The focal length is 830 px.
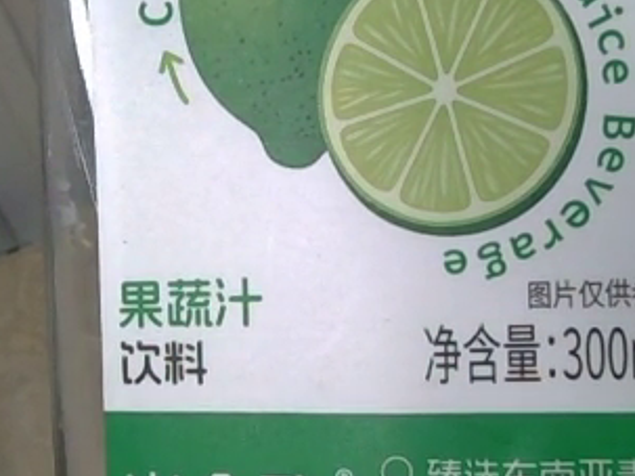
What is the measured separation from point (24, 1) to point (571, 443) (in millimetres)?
633

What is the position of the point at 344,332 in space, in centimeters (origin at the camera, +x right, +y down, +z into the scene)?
(0.2, 0.8, 6.8)

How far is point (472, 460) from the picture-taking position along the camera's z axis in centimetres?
6.6

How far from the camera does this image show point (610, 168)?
2.55 inches

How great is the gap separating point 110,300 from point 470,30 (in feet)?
0.125

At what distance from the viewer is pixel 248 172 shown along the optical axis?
7.0 centimetres

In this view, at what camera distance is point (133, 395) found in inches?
2.85

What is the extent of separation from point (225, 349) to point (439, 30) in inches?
1.26

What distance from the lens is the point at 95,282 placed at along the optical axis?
7.4 centimetres

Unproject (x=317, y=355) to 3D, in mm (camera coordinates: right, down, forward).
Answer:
(0, 10, 69)

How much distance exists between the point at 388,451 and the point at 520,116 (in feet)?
0.097

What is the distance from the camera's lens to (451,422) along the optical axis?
2.61 inches

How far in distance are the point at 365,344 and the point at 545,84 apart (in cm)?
2.6

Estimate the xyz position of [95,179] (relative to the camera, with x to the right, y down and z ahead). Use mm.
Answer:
(-19, -5, 73)

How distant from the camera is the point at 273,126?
0.070 meters

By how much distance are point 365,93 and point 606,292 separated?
0.084ft

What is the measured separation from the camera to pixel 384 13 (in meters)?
0.068

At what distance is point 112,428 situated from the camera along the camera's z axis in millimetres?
73
